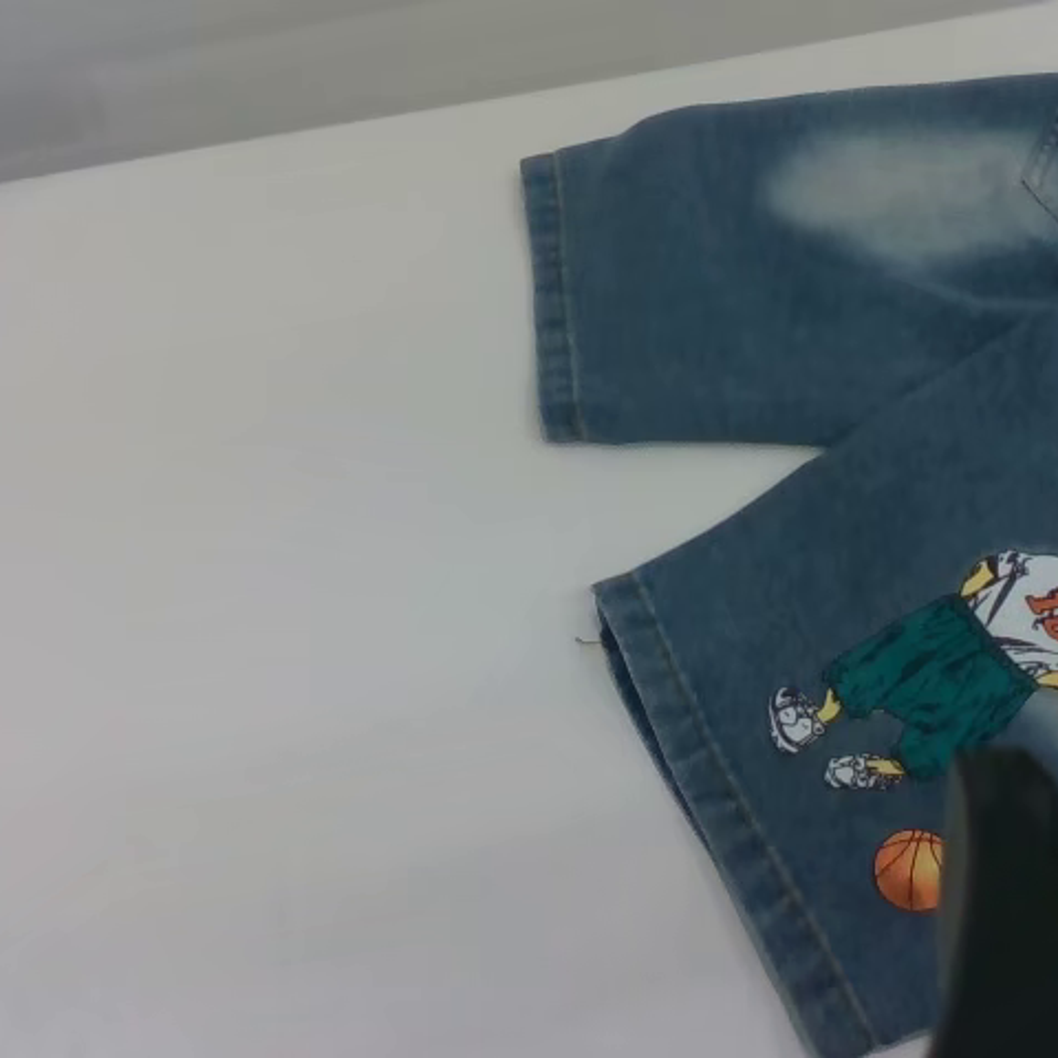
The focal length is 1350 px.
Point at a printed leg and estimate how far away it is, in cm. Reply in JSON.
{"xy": [953, 728], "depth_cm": 47.5}
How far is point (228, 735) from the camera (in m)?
0.49
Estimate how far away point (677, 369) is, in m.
0.59
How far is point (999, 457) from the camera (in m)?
0.54
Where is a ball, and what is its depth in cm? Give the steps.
Pixel: (907, 871)
Opposite edges: (904, 912), (910, 828)
Apparent size = √((910 - 904)² + (912 - 828)²) = 84 px
Real size ≈ 2.8 cm
Distance from the camera = focal length × real size / apparent size = 1350 × 2.8 / 84 = 45.0 cm
